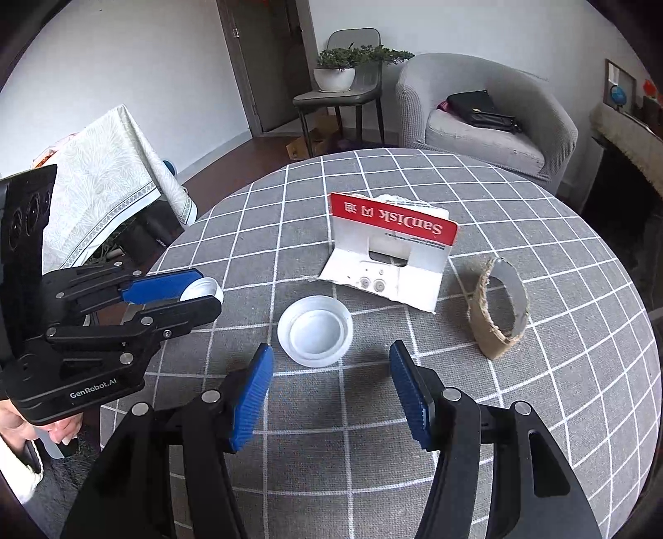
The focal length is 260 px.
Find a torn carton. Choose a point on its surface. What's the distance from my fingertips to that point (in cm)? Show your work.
Where the fingertips would meet: at (332, 349), depth ≈ 12.9 cm
Torn carton: at (417, 232), depth ≈ 13.6 cm
Forward = object depth - fingertip depth = 13.6 - 12.9 = 0.7 cm
Right of the fingertips ≈ 4.8 cm
Down from the fingertips ≈ -6.3 cm
Total distance = √(forward² + right² + down²) = √(0.7² + 4.8² + (-6.3)²) = 8.0 cm
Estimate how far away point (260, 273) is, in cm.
17.9
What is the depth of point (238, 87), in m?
1.677
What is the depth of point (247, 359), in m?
0.137
